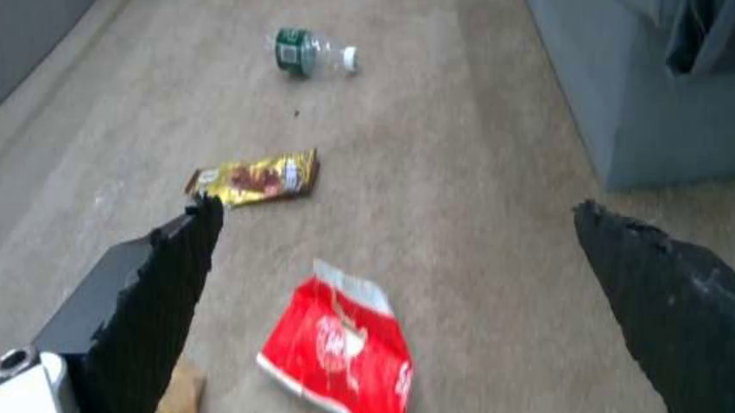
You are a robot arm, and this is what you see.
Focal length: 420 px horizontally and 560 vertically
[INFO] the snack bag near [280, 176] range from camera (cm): 62.0
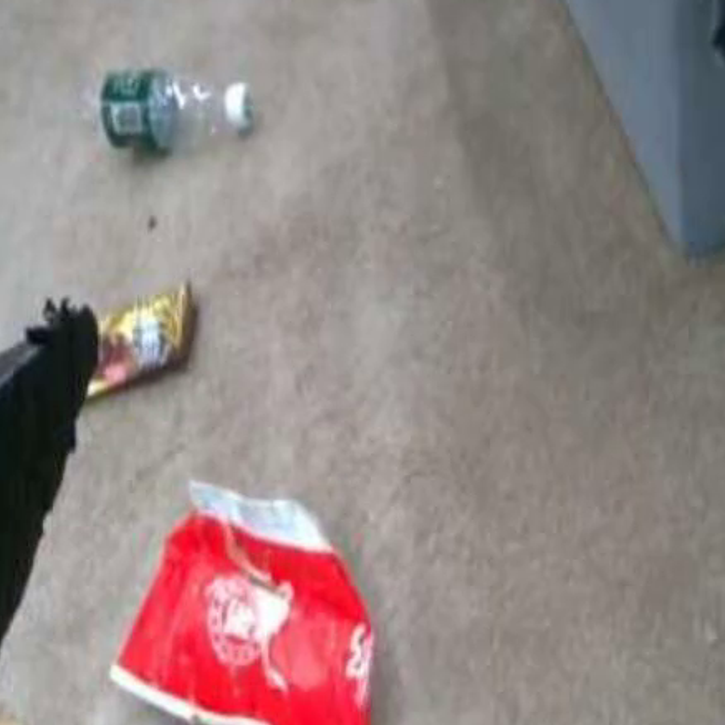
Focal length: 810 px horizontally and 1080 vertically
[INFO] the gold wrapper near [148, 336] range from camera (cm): 66.1
